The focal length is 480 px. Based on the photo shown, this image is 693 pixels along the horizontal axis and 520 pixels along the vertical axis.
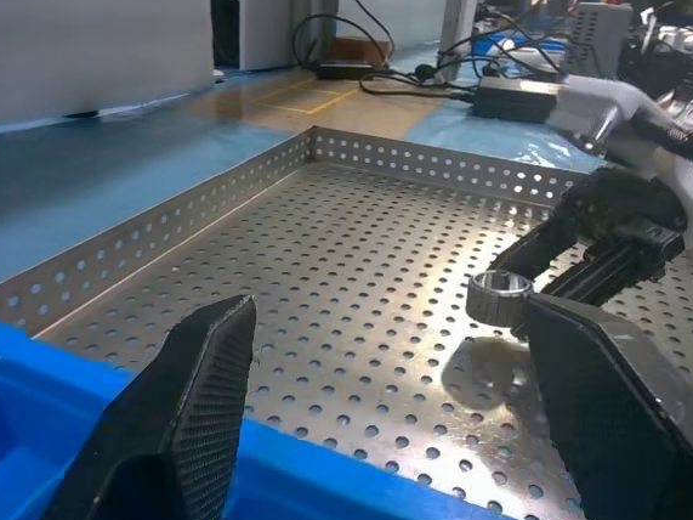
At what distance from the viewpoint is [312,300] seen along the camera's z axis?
0.313 metres

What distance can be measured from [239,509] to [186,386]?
102 mm

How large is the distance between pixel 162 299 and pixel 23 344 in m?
0.125

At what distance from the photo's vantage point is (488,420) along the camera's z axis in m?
0.233

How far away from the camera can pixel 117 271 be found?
31.0 centimetres

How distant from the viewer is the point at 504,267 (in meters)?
0.300

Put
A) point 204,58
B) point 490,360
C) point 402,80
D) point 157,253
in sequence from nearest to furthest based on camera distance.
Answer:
point 490,360 → point 157,253 → point 204,58 → point 402,80

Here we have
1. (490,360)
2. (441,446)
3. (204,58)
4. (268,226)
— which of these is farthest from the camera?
(204,58)

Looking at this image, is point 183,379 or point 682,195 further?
point 682,195

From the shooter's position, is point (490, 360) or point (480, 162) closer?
point (490, 360)

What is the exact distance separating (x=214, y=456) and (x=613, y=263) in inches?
9.45

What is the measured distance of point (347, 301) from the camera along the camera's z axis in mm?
314

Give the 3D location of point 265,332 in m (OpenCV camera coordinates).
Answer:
(-0.049, 0.043, 0.283)

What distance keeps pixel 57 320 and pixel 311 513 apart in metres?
0.214

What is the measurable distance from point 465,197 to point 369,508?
38.7 cm

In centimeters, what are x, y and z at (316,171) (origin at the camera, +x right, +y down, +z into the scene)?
(-3.3, -9.5, 51.6)

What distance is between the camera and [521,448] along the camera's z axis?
219 millimetres

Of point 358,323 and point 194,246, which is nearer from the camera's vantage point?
point 358,323

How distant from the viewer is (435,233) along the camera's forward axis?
408 mm

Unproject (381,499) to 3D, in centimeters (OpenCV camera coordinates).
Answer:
(1.0, 6.8, 13.3)

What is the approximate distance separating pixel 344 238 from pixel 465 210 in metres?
0.134

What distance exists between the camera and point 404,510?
0.430ft

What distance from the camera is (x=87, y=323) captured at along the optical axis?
0.907 feet
